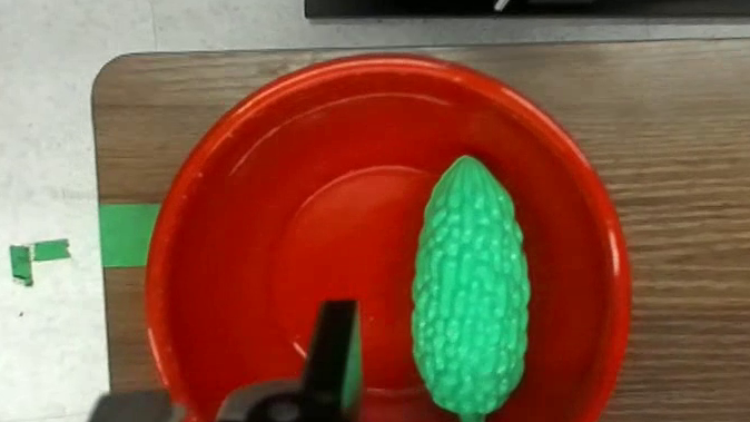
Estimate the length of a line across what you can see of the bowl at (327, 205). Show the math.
Physical size ≈ 15.7 cm
Edges: (159, 215), (630, 312)
Size in the image = sqrt((630 - 159)^2 + (312 - 215)^2) = 481 px
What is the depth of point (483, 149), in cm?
29.5
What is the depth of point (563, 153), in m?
0.263
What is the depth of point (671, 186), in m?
0.328
